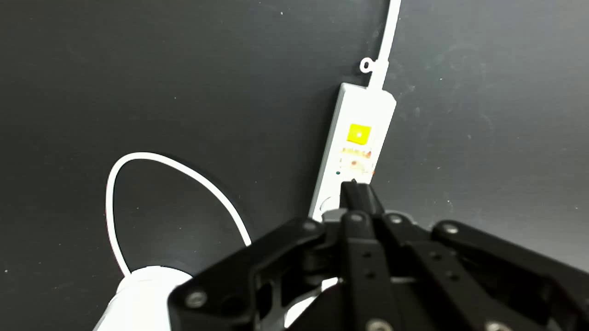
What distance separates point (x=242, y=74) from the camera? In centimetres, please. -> 34.1 cm
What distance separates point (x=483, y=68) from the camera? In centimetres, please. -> 33.6 cm
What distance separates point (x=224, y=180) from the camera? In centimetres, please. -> 39.5 cm
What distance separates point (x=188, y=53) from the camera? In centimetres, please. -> 33.3 cm
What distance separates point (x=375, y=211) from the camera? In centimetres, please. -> 13.7 cm
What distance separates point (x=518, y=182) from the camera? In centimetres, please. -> 39.1 cm
